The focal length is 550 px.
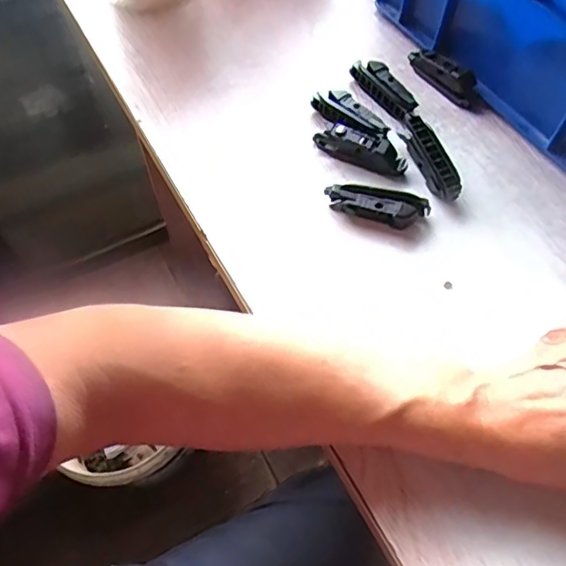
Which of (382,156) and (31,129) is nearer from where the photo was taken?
(382,156)

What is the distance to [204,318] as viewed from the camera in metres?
0.328

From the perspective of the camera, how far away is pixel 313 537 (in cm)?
53.9

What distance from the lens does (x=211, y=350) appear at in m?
0.293

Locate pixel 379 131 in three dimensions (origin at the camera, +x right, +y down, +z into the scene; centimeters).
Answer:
(7.9, -12.5, 45.0)

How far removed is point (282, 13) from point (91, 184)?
3.004 feet

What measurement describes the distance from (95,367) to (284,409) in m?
0.104

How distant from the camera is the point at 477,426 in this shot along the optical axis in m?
0.311

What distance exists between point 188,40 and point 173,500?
32.05 inches

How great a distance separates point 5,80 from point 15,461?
957 mm

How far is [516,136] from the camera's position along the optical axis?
1.559 feet

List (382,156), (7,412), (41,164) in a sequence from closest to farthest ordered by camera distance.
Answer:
1. (7,412)
2. (382,156)
3. (41,164)

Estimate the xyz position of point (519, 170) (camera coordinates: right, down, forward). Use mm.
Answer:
(198, -94, 457)

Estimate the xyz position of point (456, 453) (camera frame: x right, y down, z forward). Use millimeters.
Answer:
(100, 98, 315)

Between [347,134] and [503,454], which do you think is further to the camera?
[347,134]

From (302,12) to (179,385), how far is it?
0.417m

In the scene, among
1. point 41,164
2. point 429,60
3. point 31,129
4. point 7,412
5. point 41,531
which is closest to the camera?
point 7,412

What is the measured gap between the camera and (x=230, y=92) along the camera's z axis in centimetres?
49.4

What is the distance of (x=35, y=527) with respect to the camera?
93.9 cm

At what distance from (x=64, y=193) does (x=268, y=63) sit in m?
1.027

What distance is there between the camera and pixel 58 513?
3.148ft

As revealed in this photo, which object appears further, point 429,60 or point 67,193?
point 67,193

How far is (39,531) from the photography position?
940mm
